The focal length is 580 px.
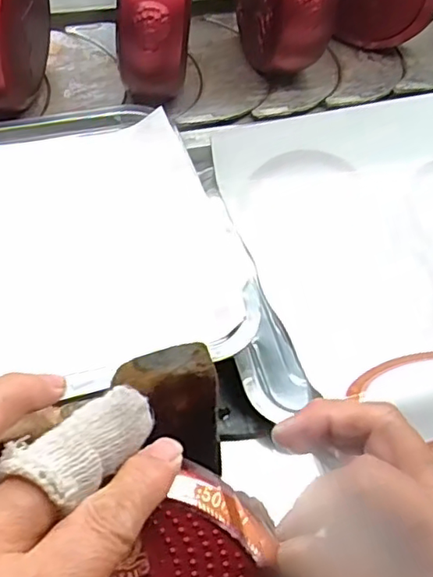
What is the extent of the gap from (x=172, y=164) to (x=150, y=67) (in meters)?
0.10

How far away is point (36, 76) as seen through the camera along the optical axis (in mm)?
523

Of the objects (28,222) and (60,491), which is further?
(28,222)

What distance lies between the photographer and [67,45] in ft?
1.92

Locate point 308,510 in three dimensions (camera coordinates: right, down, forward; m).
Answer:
(0.034, 0.082, 0.223)

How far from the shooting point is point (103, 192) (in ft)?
1.45

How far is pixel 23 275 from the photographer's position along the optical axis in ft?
1.29

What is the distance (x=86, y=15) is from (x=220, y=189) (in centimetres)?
29.8

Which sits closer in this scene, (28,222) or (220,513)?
(220,513)

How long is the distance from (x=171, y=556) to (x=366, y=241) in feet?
1.14

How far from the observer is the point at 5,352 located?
35.5 centimetres

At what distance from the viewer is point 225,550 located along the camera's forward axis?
8.97 inches

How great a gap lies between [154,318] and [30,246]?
0.11 meters

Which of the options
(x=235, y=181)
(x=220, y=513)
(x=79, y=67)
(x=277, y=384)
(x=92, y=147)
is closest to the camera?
(x=220, y=513)

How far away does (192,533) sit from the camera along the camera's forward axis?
22.6 centimetres

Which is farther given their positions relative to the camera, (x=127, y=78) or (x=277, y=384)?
(x=127, y=78)

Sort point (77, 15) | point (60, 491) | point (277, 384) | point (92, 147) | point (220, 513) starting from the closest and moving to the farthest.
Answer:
point (60, 491) → point (220, 513) → point (277, 384) → point (92, 147) → point (77, 15)

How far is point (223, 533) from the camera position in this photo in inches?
9.00

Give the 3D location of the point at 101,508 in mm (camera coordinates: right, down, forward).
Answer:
(-37, 71, 191)

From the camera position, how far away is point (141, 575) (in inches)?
8.49

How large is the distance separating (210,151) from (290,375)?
213mm

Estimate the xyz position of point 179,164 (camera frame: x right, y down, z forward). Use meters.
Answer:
(-0.029, -0.097, 0.446)
